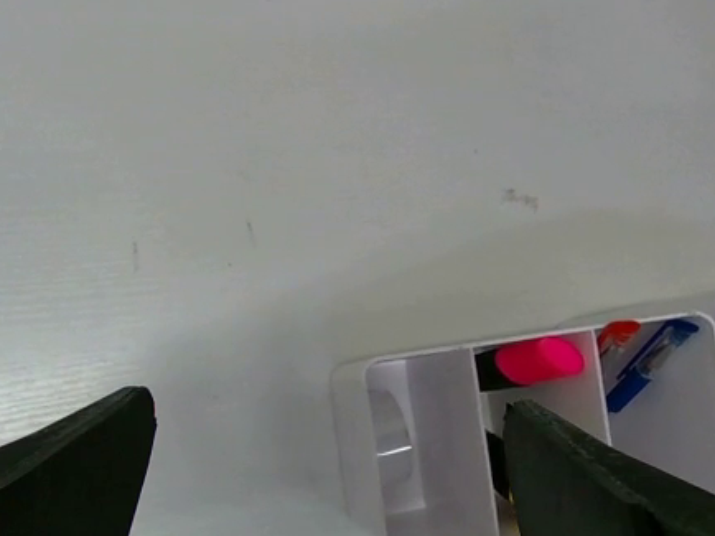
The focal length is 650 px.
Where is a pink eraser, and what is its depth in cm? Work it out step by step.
Position in the image: (528, 362)
Edges: (498, 368), (578, 352)
Apparent span = √((578 − 498)² + (368 − 352)²) = 82 px
Physical span ≈ 3.9 cm
Depth = focal length × physical span ÷ apparent span = 650 × 3.9 ÷ 82 = 30.9 cm
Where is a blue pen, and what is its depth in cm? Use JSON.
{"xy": [674, 332], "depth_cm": 29.3}
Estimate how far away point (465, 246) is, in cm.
40.2
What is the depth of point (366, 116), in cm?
39.2
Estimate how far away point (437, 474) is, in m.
0.353
